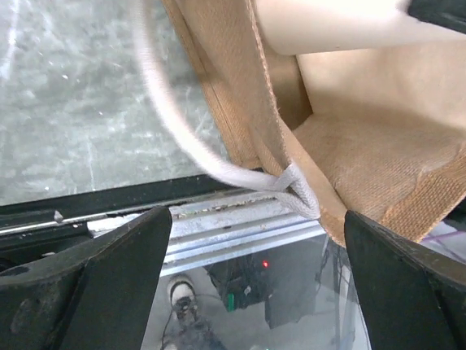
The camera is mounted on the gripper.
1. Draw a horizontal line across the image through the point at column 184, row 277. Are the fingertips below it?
no
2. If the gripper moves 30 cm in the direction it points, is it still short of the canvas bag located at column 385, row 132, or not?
no
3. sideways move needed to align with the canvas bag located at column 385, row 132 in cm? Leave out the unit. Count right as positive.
11.4
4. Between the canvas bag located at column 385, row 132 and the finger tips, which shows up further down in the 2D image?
the finger tips
